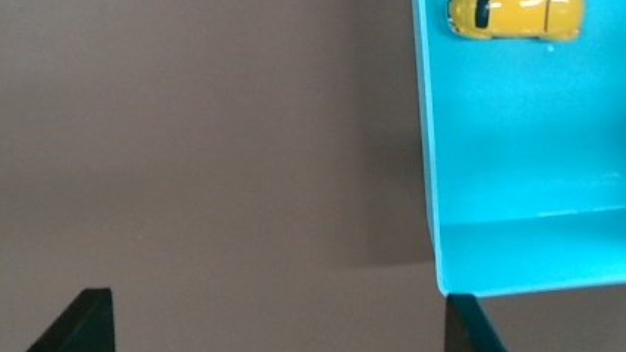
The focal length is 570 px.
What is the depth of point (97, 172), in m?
0.51
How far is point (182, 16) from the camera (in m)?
0.48
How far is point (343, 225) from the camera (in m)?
0.52
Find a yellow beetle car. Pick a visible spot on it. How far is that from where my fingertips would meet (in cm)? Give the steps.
Where the fingertips would meet: at (284, 305), depth ≈ 16.4 cm
Yellow beetle car: at (485, 8), depth ≈ 43.7 cm
Ahead = object depth - fingertip depth = 43.7 - 16.4 = 27.3 cm
Right of the fingertips ≈ 13.7 cm
Down from the fingertips ≈ -13.0 cm
Straight-line distance = √(ahead² + right² + down²) = √(27.3² + 13.7² + (-13.0)²) = 33.2 cm
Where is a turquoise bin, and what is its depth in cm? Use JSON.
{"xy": [609, 156], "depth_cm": 49.8}
